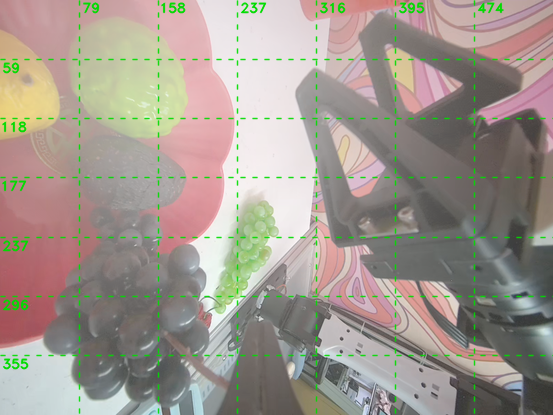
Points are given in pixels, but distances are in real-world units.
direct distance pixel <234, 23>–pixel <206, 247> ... 27.6 centimetres
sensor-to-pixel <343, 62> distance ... 55.9 centimetres
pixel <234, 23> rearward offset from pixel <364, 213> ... 16.2 centimetres
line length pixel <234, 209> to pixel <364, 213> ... 27.6 centimetres
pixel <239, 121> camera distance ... 32.8 centimetres
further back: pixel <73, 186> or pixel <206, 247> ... pixel <206, 247>
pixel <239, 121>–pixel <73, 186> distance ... 21.4 centimetres
